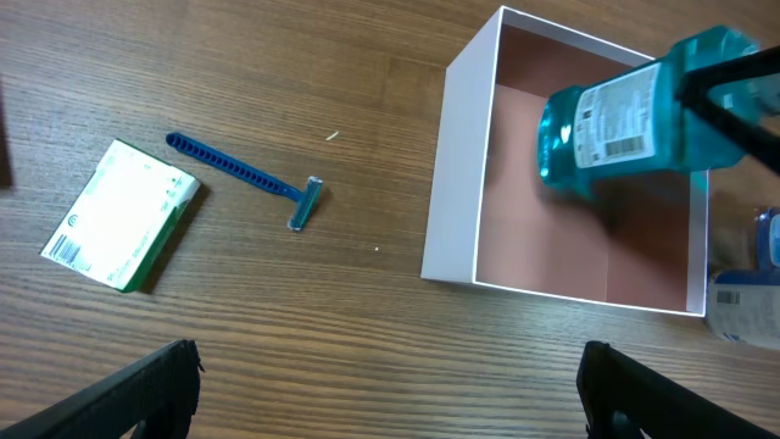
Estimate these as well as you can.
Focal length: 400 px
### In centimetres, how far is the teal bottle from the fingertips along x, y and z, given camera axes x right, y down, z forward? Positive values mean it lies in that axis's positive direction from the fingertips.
(14.4, -9.0, 15.0)

